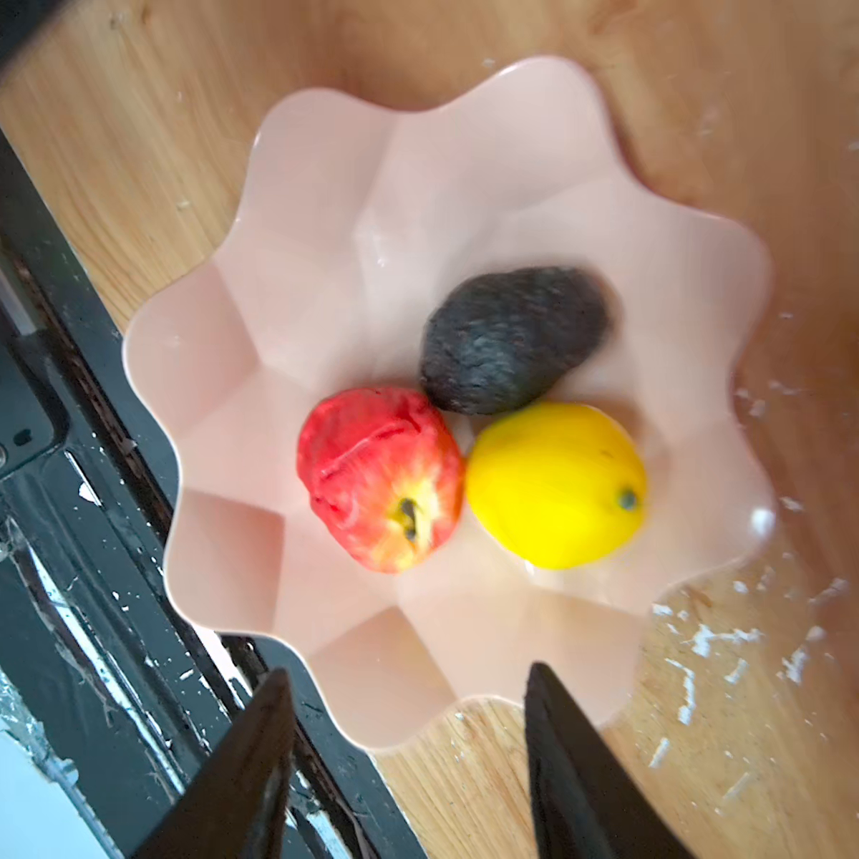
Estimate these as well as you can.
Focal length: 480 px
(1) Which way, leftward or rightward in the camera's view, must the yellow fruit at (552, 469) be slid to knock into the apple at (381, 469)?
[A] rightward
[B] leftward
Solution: B
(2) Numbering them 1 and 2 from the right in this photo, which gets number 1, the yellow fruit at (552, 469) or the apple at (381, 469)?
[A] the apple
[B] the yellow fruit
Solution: B
